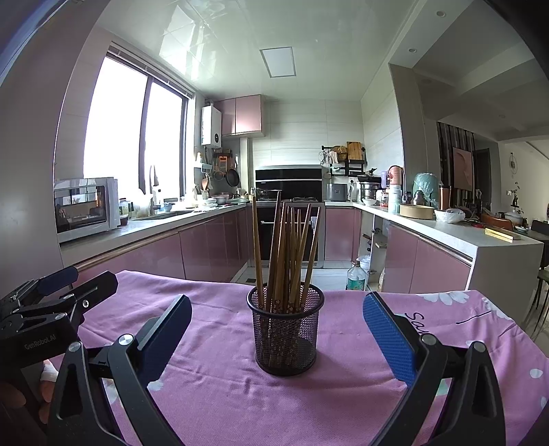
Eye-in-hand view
**Does this frame include the purple flowered tablecloth? Return a boolean.**
true

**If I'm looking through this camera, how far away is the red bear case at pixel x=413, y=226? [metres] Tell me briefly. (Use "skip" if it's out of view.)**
skip

